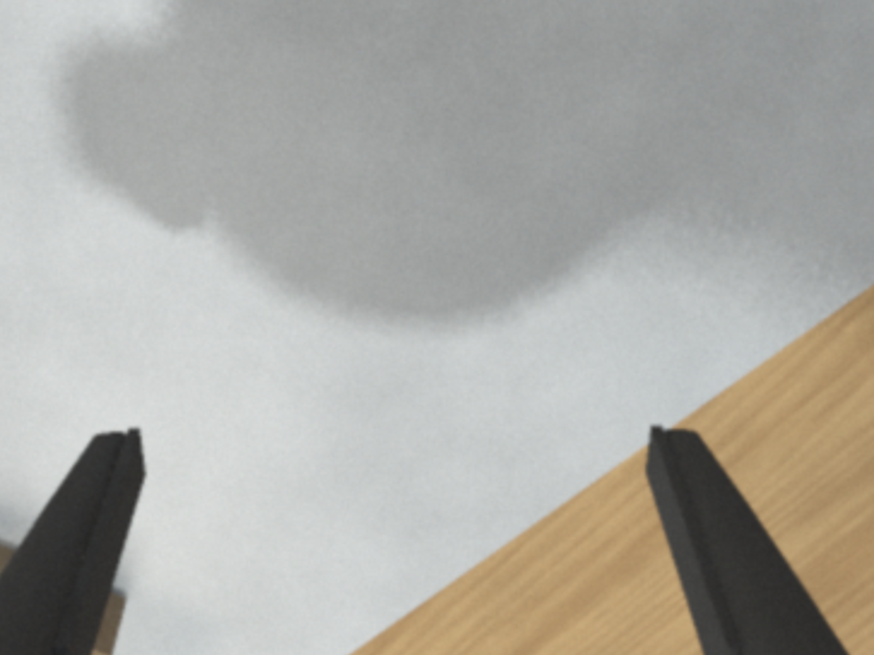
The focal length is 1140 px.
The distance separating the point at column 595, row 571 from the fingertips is 11.1 cm.
